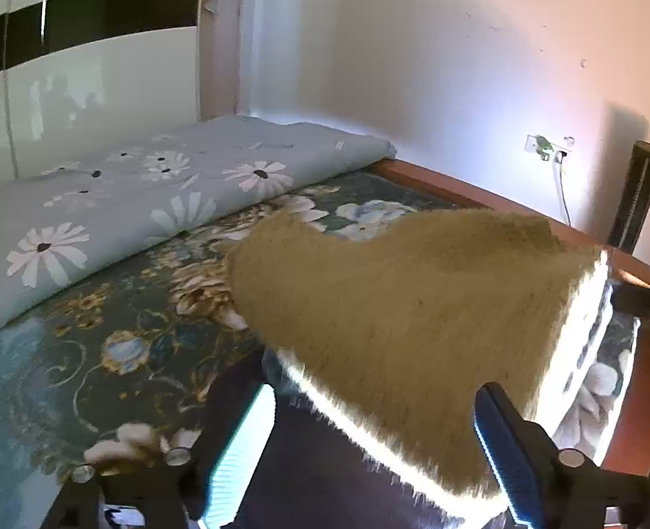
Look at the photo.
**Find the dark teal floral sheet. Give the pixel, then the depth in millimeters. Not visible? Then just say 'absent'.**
x=76, y=364, 347 millimetres

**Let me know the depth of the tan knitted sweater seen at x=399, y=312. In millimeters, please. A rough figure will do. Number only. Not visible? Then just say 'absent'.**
176

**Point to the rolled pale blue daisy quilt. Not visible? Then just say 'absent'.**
x=93, y=208

